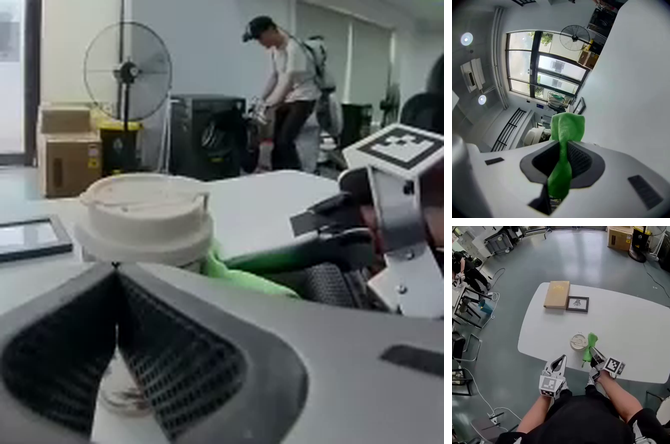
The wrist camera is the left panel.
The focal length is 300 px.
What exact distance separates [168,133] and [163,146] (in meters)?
0.177

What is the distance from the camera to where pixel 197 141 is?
262.5 centimetres

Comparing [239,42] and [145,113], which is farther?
[239,42]

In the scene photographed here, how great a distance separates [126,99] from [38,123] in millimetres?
914

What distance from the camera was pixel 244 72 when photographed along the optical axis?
346.9 centimetres

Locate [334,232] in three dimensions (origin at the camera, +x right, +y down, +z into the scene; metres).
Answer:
(0.074, 0.009, 0.213)

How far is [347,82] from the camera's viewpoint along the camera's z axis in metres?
4.801

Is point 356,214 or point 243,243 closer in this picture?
point 356,214

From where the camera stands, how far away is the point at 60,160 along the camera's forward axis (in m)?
2.119

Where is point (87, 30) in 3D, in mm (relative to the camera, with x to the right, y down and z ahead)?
(-1284, -1897, 2405)

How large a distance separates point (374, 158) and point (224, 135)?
2700 millimetres

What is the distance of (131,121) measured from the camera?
2496 millimetres

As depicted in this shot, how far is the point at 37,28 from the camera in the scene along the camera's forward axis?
6.806 feet

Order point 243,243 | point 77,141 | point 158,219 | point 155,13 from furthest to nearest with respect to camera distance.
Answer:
1. point 155,13
2. point 77,141
3. point 243,243
4. point 158,219

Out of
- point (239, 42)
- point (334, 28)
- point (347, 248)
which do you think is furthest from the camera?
point (334, 28)

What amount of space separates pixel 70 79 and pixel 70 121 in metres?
0.621

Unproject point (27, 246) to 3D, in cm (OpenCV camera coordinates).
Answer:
(-27.3, 5.3, 39.1)

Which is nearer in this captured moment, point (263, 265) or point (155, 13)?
point (263, 265)

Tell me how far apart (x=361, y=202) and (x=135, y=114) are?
2.531 metres

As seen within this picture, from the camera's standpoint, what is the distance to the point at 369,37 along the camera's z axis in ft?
15.698

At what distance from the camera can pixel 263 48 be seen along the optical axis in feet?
11.450

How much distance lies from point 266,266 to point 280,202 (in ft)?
1.729

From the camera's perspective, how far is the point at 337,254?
0.217 metres
